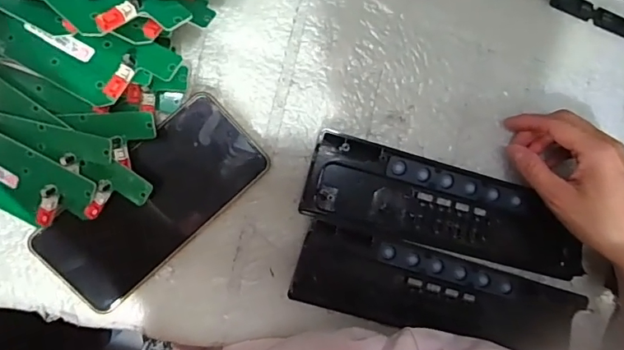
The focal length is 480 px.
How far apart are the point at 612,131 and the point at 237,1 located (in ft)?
1.109

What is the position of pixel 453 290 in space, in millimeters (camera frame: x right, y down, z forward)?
(120, 98, 402)

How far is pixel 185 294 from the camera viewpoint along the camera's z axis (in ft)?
1.249

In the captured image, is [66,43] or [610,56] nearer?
[66,43]

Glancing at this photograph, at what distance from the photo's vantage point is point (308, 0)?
0.375 meters

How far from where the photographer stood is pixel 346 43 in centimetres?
38.0

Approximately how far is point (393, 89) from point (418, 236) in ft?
0.404

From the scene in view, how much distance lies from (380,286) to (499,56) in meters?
0.218

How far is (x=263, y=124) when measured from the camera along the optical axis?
0.380 m

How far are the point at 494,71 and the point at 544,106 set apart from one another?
5.4cm

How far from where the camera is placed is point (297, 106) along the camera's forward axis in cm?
38.0

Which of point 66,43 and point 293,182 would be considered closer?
point 66,43

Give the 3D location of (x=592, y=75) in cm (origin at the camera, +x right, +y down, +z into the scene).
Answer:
(24.7, -8.8, 40.3)

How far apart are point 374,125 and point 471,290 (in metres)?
0.162

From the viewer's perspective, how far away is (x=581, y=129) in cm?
34.8

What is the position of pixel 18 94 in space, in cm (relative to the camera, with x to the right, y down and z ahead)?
(-19.5, -5.5, 33.9)

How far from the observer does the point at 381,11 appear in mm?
381

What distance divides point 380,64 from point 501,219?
16.8 centimetres

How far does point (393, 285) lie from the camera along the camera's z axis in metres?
0.394

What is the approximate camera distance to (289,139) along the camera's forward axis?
0.383 metres

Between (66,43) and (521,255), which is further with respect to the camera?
(521,255)
